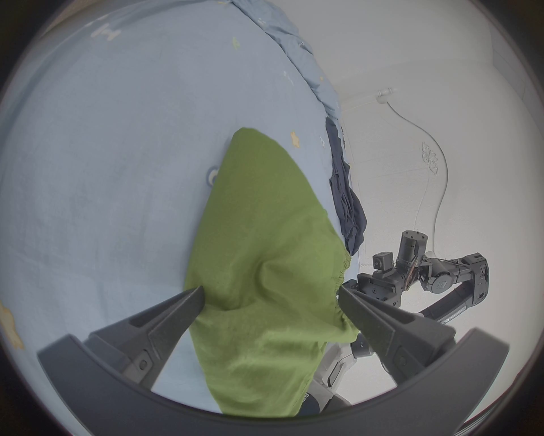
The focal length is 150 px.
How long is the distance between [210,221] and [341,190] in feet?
1.722

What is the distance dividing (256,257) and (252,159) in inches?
3.34

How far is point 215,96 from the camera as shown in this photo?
128 mm

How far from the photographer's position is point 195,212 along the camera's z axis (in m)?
0.107

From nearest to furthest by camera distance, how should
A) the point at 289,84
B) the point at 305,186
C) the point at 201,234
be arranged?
the point at 201,234 → the point at 305,186 → the point at 289,84

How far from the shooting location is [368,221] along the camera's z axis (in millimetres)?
789

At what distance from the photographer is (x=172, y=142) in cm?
9.4

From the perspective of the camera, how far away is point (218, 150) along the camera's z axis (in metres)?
0.130

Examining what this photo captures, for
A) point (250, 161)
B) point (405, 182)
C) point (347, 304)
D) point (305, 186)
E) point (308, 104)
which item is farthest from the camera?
point (405, 182)

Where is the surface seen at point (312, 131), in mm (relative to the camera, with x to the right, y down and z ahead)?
(119, -251, 382)

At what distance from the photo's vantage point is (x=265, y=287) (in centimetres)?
11.3

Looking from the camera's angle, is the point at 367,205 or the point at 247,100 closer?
the point at 247,100

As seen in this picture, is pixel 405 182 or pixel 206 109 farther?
pixel 405 182

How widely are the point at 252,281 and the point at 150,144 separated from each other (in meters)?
0.132

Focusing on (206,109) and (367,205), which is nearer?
(206,109)

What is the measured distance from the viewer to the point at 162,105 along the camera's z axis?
84 millimetres

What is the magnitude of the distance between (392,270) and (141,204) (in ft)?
1.192

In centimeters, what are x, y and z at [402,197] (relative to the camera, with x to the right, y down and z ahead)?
(75.8, -12.1, 67.5)

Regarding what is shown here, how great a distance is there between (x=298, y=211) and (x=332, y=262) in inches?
4.00

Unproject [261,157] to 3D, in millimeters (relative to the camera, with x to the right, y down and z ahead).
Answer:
(-9, -55, 127)

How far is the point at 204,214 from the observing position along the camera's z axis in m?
0.107

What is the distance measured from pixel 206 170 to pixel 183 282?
0.092m

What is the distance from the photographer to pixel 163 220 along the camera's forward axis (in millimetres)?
87
